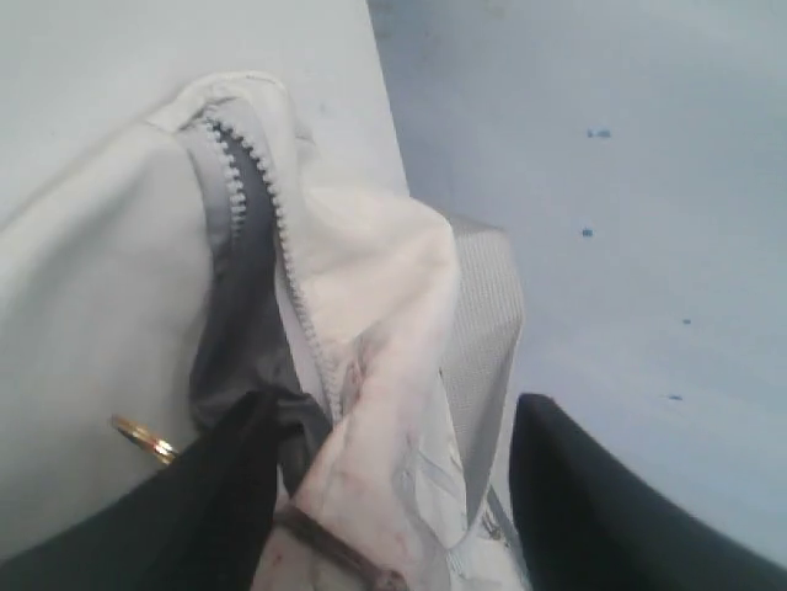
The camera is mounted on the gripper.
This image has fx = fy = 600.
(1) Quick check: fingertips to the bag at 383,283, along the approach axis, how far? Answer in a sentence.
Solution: Measured along the approach axis, the fingertips are short of the bag at 383,283 by 0.076m.
